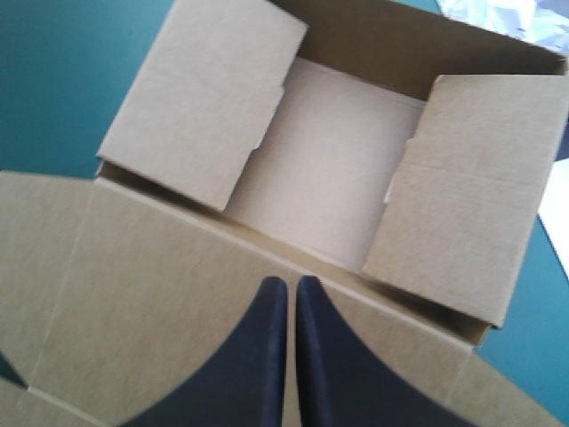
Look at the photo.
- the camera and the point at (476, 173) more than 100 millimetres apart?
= Yes.
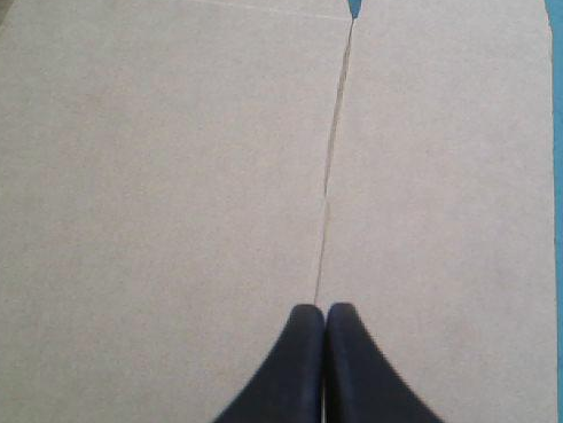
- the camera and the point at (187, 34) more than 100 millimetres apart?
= Yes.
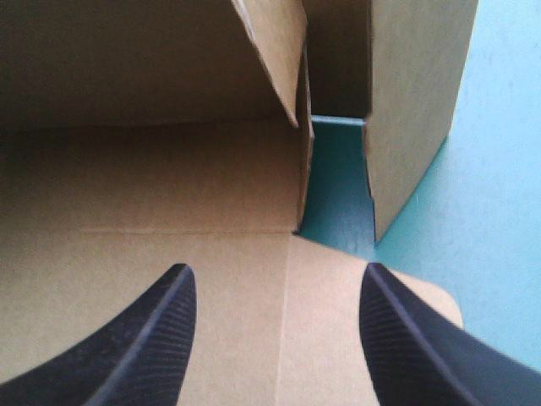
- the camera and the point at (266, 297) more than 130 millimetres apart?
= Yes.
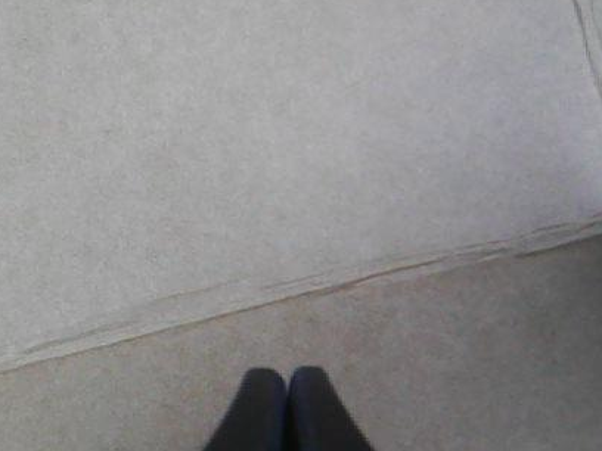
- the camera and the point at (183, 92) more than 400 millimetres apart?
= No.
